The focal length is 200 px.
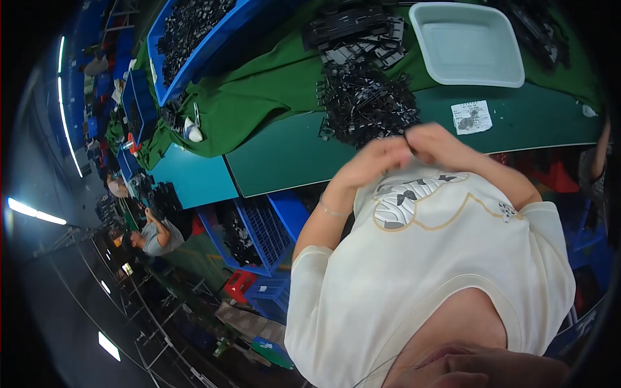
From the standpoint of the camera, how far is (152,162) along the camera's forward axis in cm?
102.2

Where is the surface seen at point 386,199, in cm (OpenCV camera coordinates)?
(8.2, -0.2, 21.7)

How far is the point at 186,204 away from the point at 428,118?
4.145 ft

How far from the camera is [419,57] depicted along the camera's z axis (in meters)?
0.290

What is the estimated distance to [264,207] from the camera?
1569 millimetres

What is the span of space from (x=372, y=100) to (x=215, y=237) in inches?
74.31

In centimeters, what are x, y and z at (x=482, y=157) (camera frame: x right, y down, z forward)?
(22.7, -5.8, 19.2)

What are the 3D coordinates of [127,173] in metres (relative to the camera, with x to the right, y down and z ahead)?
(-1.722, -0.248, 1.219)

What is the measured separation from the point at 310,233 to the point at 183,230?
6.086 ft

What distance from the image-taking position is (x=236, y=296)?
7.539 feet

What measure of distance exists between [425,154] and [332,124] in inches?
11.00

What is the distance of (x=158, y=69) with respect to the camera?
397 millimetres

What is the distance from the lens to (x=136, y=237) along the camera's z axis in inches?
49.40

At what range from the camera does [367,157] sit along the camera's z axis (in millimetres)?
258

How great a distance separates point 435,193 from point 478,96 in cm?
33.2

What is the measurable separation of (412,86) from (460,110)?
0.405 ft

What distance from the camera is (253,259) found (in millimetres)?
1688

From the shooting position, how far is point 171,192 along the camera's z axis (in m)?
1.003
